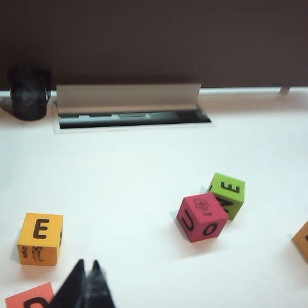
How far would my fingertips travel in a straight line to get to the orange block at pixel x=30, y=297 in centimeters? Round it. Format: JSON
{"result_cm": 27}
